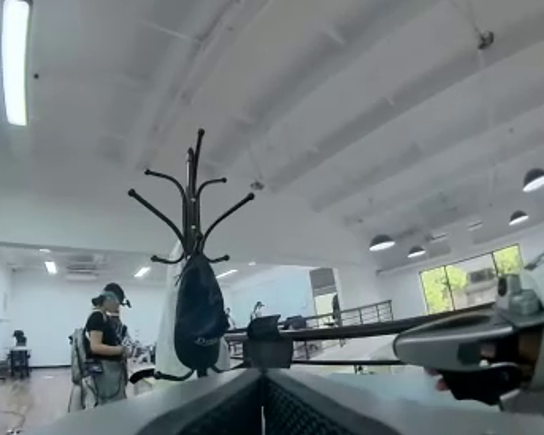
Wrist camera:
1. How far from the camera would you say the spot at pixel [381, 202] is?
5169 millimeters
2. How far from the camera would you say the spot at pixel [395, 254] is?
6092 millimeters
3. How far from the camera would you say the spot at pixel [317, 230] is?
5273 millimeters
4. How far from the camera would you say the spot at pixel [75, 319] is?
3979 millimeters
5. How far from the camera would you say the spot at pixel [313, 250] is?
5035 millimeters
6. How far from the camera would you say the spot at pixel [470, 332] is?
144 millimeters
